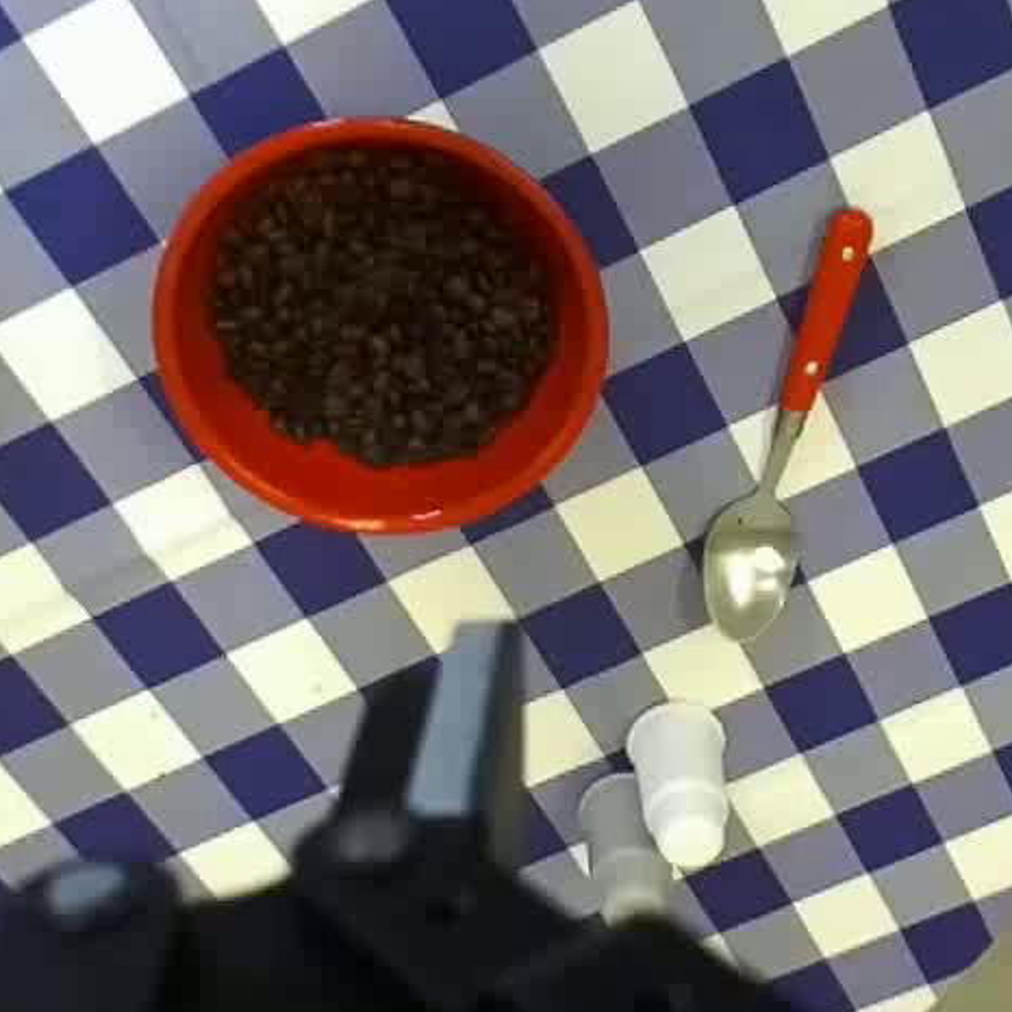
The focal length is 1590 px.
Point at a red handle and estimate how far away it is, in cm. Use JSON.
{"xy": [850, 233], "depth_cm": 62.1}
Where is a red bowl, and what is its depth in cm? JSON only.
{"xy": [309, 478], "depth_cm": 62.4}
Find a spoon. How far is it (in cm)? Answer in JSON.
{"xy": [752, 533], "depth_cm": 67.6}
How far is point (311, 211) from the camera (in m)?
0.593
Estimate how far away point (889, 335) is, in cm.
65.5
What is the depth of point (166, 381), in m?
0.582
